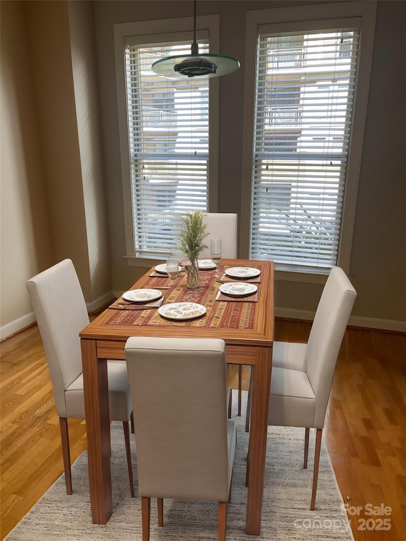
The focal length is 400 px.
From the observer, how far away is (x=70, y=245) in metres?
3.92

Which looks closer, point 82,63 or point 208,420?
point 208,420

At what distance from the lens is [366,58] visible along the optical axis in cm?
310

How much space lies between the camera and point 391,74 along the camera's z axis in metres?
3.11

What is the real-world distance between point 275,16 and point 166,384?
10.5 feet

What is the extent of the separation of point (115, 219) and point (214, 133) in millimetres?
1342

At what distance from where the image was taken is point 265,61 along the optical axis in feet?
11.0

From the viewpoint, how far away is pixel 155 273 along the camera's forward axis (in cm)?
241

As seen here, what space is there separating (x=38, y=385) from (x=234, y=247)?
5.52ft

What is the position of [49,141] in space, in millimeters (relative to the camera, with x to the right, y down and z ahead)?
(-1416, -1196, 3689)

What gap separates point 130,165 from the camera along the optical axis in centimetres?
395

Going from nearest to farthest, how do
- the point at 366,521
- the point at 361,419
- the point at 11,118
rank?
the point at 366,521, the point at 361,419, the point at 11,118

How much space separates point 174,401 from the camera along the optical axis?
1251 mm

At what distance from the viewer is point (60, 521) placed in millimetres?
1727

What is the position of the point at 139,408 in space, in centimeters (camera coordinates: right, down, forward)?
(-20, 44, 128)

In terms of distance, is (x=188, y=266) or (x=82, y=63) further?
(x=82, y=63)

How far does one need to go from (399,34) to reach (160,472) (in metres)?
3.40

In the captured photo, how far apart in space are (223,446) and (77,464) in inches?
43.8

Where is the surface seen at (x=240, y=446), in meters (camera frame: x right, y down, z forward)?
(0.20, 0.97, 2.19)

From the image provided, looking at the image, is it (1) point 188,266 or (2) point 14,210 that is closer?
(1) point 188,266

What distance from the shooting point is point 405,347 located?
3.29m

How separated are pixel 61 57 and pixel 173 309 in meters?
2.82

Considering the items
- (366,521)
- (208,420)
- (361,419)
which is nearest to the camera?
(208,420)
